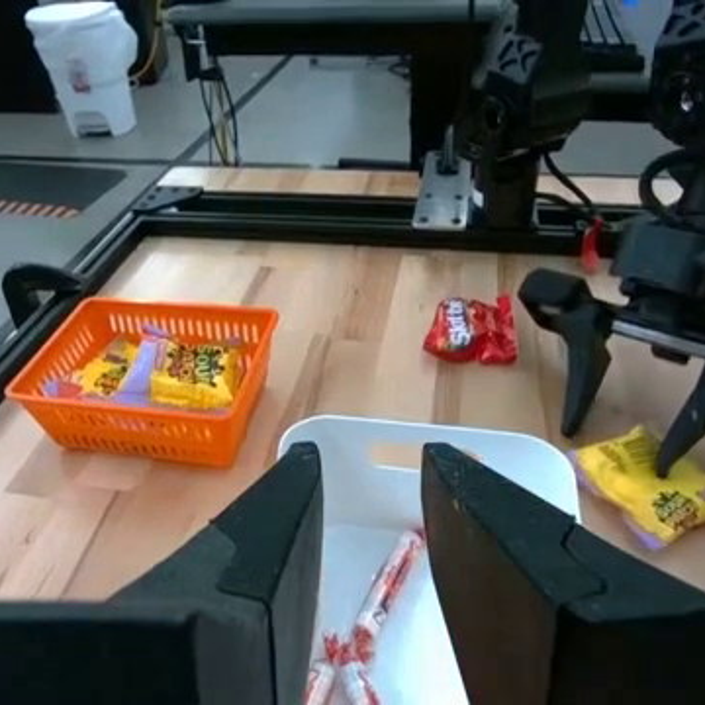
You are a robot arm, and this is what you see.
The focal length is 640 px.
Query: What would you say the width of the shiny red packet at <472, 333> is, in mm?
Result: Around 64 millimetres.
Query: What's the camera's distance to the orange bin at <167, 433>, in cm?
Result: Around 39.0 centimetres.
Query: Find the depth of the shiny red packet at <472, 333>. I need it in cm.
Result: Around 47.0 centimetres.
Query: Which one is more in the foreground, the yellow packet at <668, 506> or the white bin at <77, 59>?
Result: The yellow packet.
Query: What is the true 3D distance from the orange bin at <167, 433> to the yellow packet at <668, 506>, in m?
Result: Around 0.291 metres.
